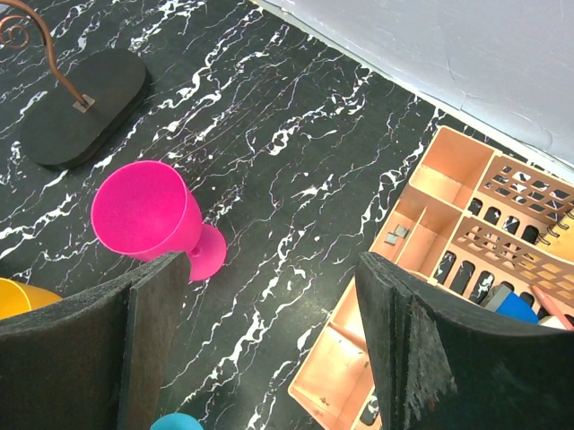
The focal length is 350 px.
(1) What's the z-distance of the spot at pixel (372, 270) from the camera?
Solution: approximately 12.4 cm
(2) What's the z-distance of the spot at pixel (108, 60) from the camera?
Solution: approximately 53.9 cm
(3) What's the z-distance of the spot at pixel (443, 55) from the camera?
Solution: approximately 46.2 cm
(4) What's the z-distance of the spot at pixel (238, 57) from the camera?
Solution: approximately 54.8 cm
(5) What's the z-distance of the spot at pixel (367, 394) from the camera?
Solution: approximately 30.7 cm
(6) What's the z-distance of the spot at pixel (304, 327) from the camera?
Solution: approximately 41.1 cm
